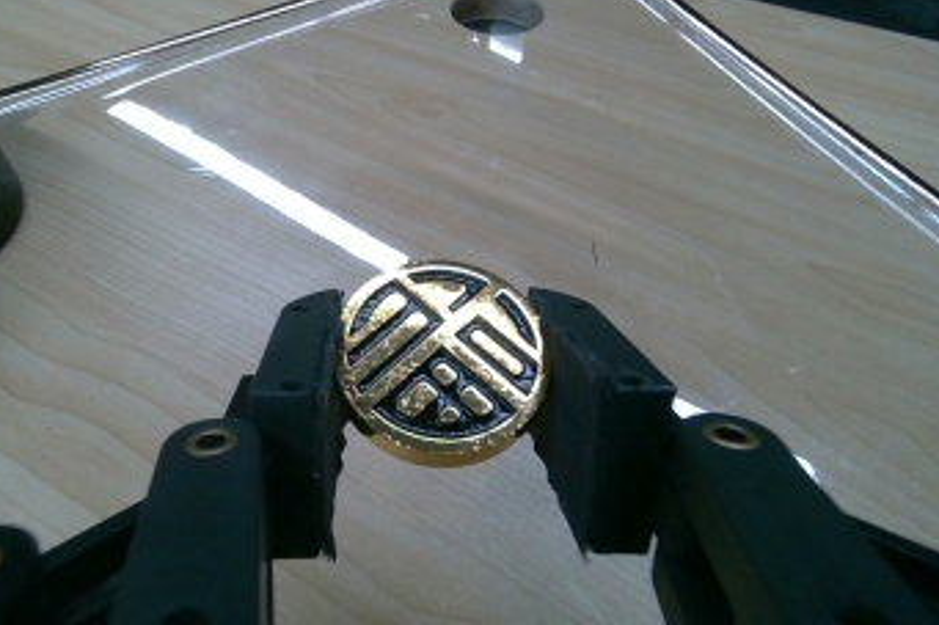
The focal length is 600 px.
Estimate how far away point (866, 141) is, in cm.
25.4
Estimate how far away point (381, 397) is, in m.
0.084
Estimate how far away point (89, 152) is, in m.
0.254
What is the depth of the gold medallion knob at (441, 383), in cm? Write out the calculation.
Real size ≈ 3.0 cm
Endpoints: (441, 262), (441, 463)
Size in pixels = 463 − 262 = 201 px
Distance from the camera = focal length × real size ÷ size in pixels = 600 × 3.0 ÷ 201 = 9.0 cm
